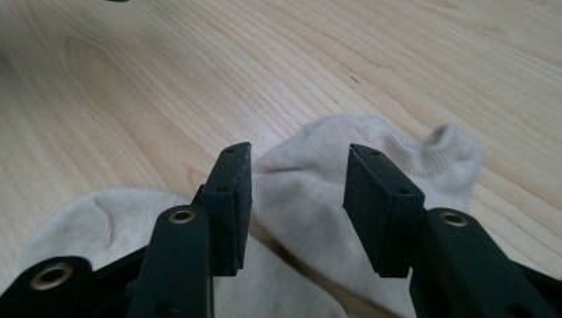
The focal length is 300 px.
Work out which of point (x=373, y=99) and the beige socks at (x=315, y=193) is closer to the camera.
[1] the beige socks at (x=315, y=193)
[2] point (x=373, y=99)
[1] the beige socks at (x=315, y=193)
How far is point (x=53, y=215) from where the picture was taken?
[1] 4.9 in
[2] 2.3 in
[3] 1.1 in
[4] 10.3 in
[1] 4.9 in
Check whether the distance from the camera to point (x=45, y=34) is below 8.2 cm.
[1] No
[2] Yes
[1] No
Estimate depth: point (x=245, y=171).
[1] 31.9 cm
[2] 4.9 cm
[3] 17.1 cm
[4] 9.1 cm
[4] 9.1 cm
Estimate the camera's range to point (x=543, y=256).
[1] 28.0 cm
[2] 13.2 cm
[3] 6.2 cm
[2] 13.2 cm
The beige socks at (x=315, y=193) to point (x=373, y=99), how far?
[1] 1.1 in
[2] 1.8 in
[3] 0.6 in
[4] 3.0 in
[4] 3.0 in
